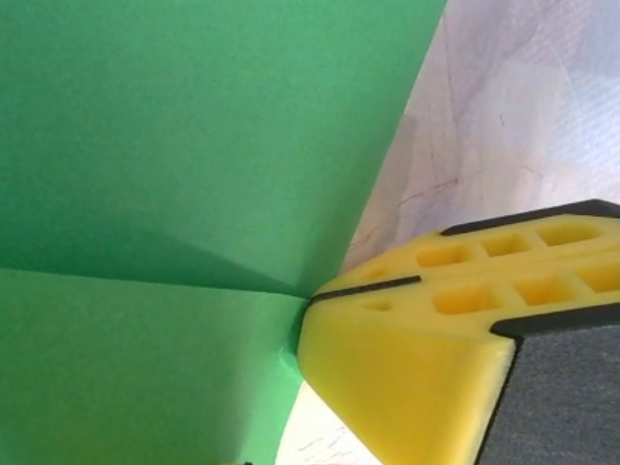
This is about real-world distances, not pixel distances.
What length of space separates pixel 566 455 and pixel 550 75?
0.390 feet

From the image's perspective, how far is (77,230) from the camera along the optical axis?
0.07m

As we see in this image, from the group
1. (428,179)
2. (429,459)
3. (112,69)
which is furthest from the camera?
(428,179)

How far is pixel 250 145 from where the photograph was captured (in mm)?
91

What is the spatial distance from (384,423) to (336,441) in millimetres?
52

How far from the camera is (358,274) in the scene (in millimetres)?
117

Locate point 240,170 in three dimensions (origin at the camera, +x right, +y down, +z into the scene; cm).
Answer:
(-1.1, -0.9, 9.0)

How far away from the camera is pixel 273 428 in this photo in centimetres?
11.8

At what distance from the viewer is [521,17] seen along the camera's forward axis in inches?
5.85

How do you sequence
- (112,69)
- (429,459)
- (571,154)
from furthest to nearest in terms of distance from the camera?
(571,154)
(429,459)
(112,69)

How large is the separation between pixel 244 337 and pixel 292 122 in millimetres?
37

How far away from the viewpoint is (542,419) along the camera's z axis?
88mm

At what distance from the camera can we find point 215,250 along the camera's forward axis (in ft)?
0.30

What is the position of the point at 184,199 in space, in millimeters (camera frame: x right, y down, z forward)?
(-18, -5, 83)

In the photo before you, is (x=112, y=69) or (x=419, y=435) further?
(x=419, y=435)

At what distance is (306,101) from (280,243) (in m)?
0.02

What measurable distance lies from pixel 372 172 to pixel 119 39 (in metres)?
0.06

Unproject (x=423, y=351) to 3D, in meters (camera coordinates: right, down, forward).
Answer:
(0.017, 0.018, 0.092)

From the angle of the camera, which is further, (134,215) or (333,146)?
(333,146)

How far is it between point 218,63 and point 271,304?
43 mm

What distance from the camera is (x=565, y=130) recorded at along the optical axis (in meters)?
0.20

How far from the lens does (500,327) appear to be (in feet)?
0.29

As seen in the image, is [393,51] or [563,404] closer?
[563,404]
